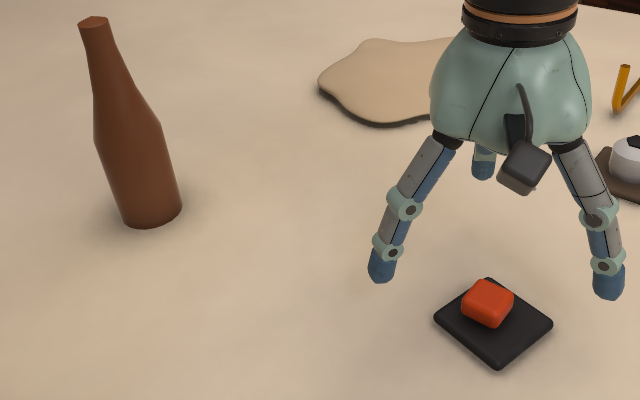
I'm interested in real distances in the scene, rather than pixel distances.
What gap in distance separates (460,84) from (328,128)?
1.171ft

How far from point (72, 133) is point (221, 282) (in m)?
0.339

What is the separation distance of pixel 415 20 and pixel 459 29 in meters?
0.075

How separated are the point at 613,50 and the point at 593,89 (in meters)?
0.119

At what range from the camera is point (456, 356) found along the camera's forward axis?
422mm

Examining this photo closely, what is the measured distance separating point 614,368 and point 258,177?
0.364 meters

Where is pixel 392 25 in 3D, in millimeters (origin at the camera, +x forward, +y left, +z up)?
(903, -111, 266)

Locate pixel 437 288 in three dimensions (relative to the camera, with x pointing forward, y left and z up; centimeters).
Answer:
(47.4, -9.4, -7.1)

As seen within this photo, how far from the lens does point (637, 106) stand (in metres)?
0.669

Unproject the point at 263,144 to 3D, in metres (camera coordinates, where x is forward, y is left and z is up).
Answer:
(0.662, 0.063, 0.062)

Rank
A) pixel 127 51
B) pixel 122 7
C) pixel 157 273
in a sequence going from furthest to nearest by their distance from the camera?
pixel 122 7 → pixel 127 51 → pixel 157 273

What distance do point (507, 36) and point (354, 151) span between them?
342 mm

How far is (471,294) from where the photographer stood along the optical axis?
430 millimetres

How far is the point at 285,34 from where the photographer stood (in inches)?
35.66

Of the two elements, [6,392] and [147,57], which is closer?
[6,392]

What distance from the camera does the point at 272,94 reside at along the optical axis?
2.476ft

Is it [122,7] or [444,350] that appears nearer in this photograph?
[444,350]

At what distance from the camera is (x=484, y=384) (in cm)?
40.2

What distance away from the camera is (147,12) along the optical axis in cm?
102.6

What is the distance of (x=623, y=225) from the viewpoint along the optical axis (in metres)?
0.516

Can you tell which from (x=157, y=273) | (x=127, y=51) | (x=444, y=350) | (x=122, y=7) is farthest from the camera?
(x=122, y=7)

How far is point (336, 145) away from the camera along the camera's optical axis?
0.650 m

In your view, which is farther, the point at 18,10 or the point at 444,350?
the point at 18,10
